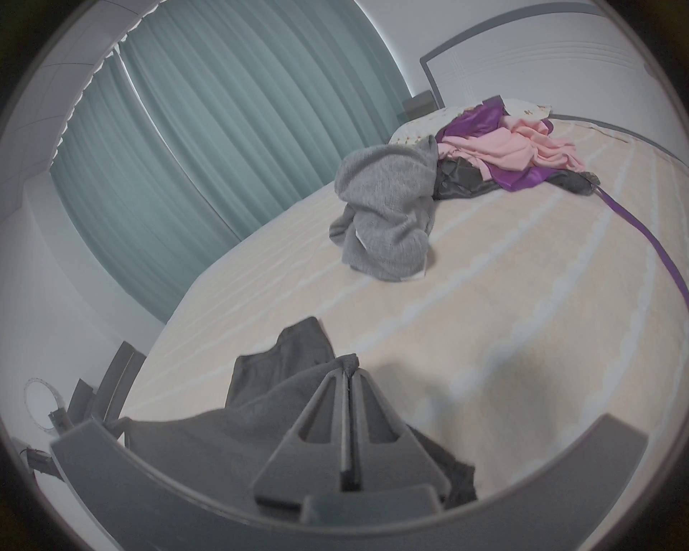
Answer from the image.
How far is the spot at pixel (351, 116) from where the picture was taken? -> Looks like 105.9 cm.
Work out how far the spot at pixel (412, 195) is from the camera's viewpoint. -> Depth: 20.5 cm.
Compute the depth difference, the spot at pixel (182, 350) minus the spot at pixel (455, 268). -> Around 18.5 cm deeper.
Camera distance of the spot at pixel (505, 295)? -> 12.3 cm or so.
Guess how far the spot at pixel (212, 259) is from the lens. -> 142.4 cm.
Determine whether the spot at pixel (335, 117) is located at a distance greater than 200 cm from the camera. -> no
